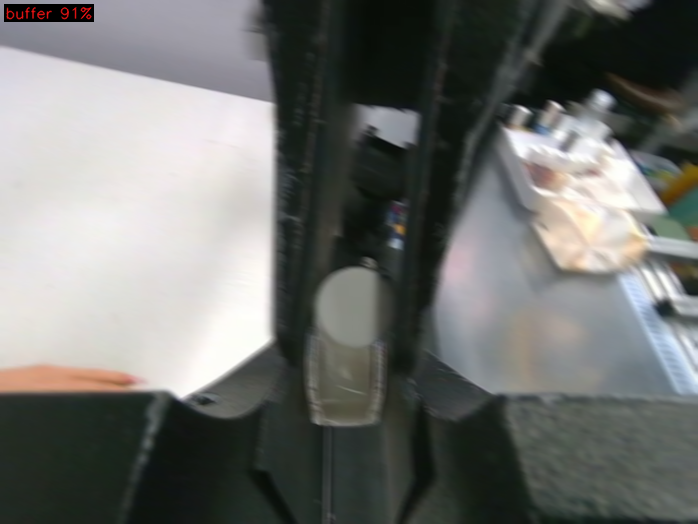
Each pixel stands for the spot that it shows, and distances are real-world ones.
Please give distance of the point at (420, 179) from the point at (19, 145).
Approx. 25.2 inches.
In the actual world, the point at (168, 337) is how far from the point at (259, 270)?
Approx. 5.1 inches.
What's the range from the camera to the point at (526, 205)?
Approx. 28.0 inches.
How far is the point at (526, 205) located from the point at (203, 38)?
Approx. 23.4 inches.
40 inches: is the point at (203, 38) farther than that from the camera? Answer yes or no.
No.
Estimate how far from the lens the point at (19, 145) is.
Approx. 21.1 inches.
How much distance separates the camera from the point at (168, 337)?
Approx. 17.2 inches.
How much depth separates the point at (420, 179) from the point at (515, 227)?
Approx. 23.3 inches.
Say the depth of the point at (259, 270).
Approx. 20.2 inches.
